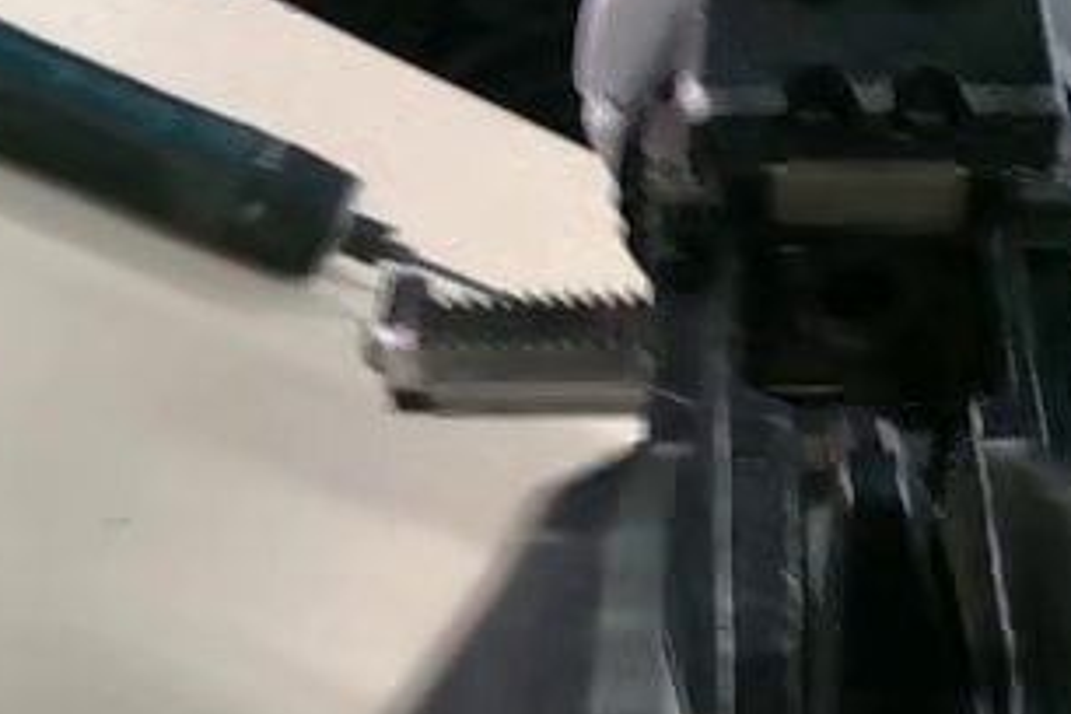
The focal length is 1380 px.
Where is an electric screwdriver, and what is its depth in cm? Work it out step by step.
Pixel: (71, 127)
Edges: (86, 195), (133, 82)
Span in the image = √((133 − 86)² + (195 − 82)²) = 122 px
Physical span ≈ 3.9 cm
Distance from the camera = focal length × physical span / span in the image = 1380 × 3.9 / 122 = 44.1 cm
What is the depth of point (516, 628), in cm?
7.4
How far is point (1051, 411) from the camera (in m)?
0.121
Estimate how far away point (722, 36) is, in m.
0.135
